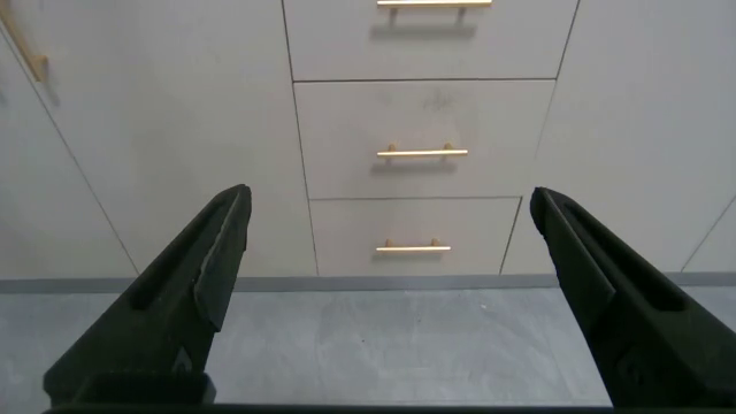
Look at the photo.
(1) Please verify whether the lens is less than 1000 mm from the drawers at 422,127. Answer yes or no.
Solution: Yes.
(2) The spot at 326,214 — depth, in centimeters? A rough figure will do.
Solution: Roughly 74 cm.
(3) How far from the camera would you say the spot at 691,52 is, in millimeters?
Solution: Roughly 537 mm.
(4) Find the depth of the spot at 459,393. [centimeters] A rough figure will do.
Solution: Roughly 68 cm.
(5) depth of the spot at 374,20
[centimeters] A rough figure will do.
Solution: Roughly 51 cm.
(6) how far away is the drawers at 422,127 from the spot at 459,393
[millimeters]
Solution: Roughly 484 mm.
